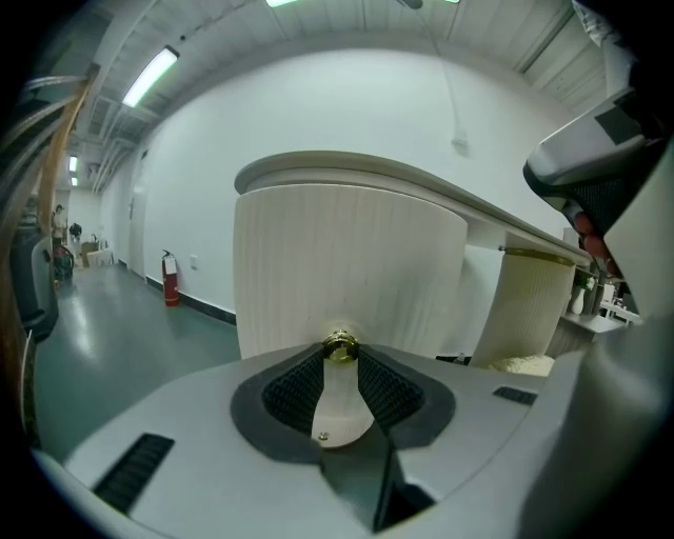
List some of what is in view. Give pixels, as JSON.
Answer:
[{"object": "small brass knob", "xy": [340, 344]}]

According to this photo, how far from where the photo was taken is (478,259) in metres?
0.692

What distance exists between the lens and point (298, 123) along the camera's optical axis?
73.7cm

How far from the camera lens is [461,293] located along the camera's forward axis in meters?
0.728

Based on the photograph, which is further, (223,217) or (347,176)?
(223,217)

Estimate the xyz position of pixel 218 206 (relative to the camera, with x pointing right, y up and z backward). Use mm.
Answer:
(-822, 417, -893)

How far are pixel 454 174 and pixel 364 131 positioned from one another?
20.76 inches

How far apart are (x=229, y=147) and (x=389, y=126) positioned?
3.470 feet

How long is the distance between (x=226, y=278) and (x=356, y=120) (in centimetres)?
126.5

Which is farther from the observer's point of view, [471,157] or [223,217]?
[223,217]

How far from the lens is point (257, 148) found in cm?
79.7

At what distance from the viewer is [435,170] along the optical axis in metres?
0.668

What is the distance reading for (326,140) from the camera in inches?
28.79

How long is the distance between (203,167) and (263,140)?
22.68 inches

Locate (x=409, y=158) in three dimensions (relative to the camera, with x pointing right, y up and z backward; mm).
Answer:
(359, 563, -682)

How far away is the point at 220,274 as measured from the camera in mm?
958

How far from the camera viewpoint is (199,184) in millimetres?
901

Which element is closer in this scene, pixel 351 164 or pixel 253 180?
pixel 351 164
